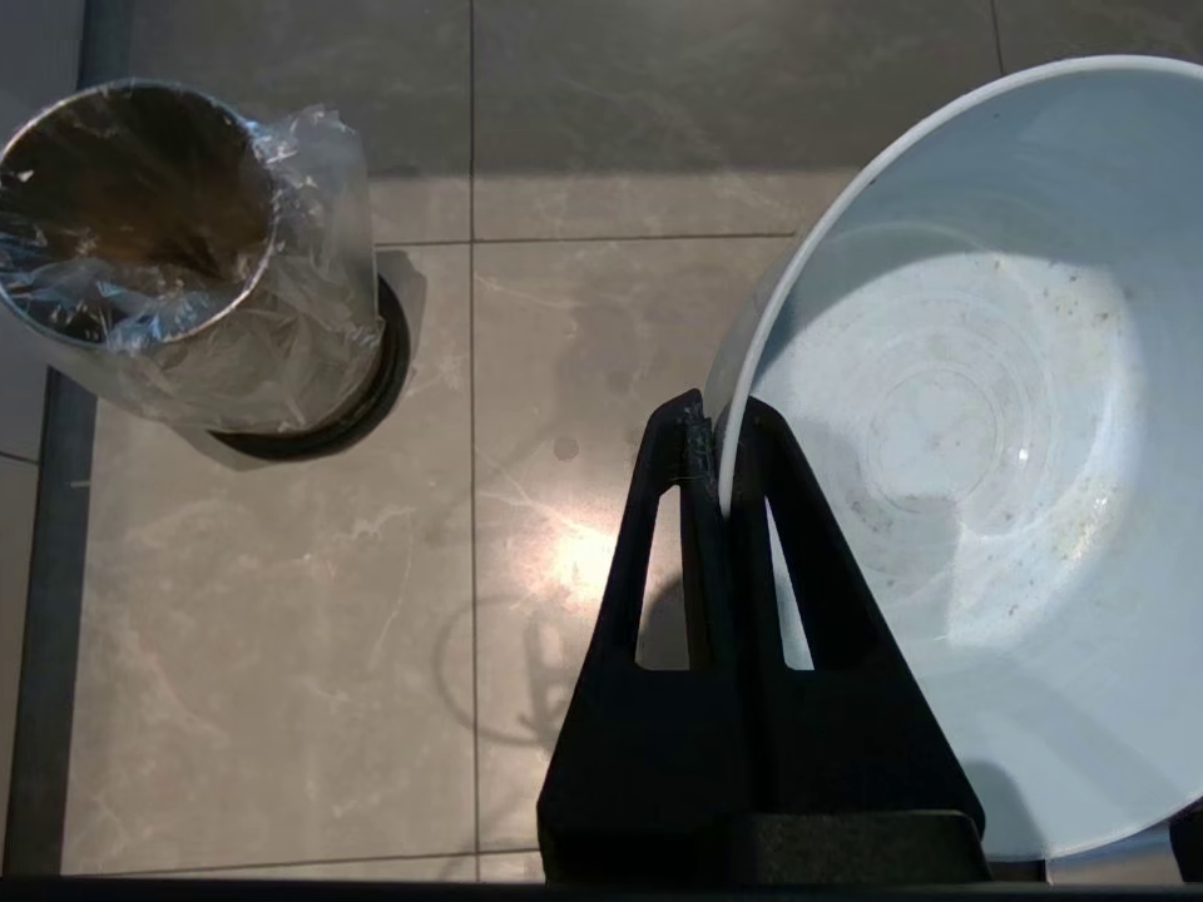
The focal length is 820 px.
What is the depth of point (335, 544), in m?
0.780
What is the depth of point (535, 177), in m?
0.855
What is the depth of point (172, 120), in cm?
55.2
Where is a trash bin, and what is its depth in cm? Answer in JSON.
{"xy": [168, 233], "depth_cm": 63.8}
